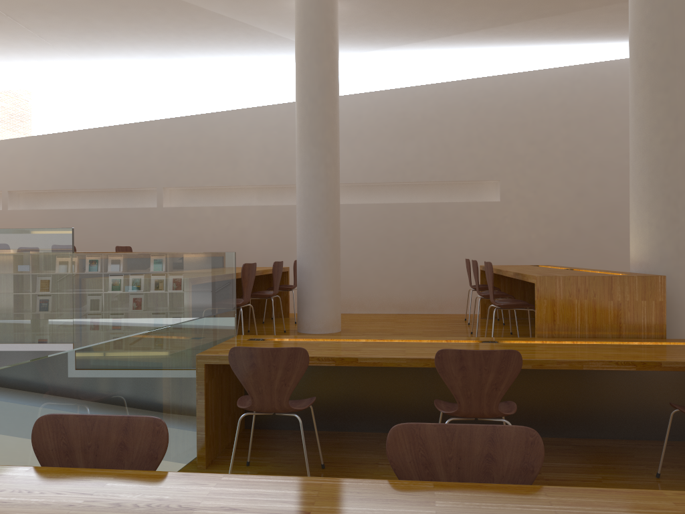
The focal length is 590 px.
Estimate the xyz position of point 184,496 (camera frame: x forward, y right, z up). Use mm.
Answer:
(1296, -346, -522)

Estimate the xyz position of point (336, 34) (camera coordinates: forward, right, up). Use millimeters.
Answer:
(5724, -55, 2146)

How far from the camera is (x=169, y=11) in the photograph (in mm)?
6286

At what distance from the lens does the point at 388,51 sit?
7266 millimetres

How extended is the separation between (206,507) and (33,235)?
10.8 ft

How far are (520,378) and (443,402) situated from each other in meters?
0.90

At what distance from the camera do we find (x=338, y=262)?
574 cm

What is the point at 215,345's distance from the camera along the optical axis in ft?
11.7

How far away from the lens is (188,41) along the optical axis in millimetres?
7044

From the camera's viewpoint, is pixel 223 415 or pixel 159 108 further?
pixel 159 108

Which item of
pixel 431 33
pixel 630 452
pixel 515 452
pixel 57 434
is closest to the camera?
pixel 515 452

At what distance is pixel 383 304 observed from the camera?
7.44 m

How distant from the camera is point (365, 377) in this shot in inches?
148

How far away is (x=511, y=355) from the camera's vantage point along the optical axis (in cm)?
265

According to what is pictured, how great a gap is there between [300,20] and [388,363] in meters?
3.91

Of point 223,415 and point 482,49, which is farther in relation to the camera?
point 482,49

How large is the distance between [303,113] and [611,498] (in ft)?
15.9

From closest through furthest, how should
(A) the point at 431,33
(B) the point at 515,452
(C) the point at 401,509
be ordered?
1. (C) the point at 401,509
2. (B) the point at 515,452
3. (A) the point at 431,33

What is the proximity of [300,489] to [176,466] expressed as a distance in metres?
1.97

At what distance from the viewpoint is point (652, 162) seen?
4.03 m

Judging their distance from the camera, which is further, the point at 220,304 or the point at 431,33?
the point at 431,33

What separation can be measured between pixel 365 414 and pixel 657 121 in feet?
9.08

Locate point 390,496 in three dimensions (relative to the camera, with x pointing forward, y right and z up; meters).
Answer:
(1.28, 0.10, -0.52)
